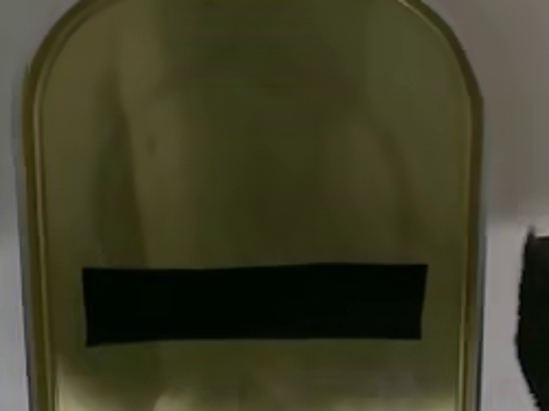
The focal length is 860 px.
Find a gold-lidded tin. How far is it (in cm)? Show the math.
Pixel: (254, 156)
Opposite edges: (27, 347), (477, 347)
Size in the image = 477 - 27 = 450 px
Actual size ≈ 5.8 cm
Depth = focal length · actual size / size in the image = 860 · 5.8 / 450 = 11.1 cm
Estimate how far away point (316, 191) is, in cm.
10.6
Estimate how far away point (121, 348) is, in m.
0.109
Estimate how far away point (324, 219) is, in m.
0.107
